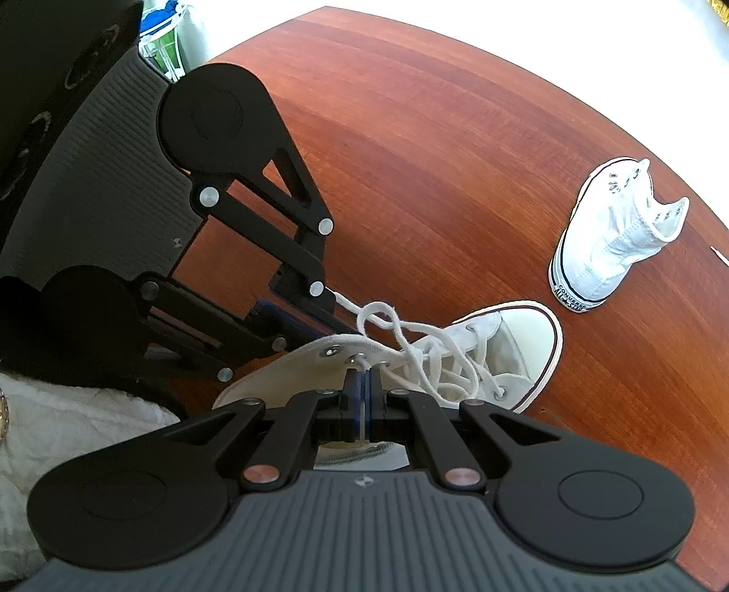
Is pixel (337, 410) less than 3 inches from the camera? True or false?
False
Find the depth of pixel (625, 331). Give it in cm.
About 27 centimeters
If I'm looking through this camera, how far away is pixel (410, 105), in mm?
About 404 millimeters
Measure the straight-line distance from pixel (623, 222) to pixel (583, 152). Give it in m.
About 0.25 meters
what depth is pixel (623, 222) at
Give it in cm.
About 20 centimeters
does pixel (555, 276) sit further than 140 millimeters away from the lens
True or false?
True
